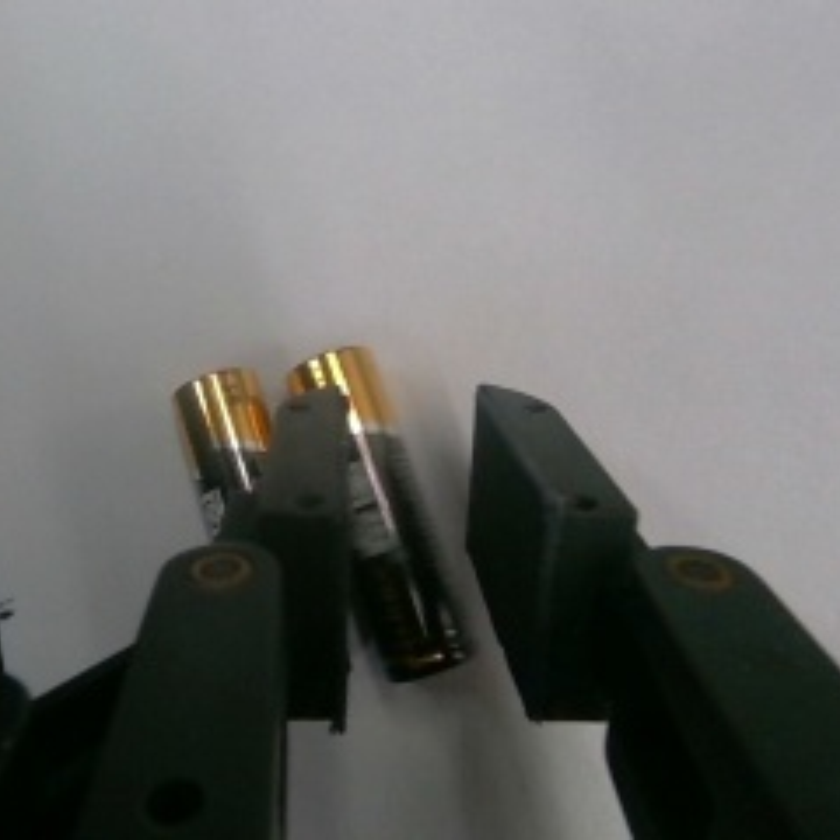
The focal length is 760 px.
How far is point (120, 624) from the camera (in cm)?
12.5
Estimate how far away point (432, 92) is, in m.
0.14
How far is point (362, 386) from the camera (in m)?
0.12
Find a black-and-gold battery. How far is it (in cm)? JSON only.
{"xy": [407, 614], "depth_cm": 11.3}
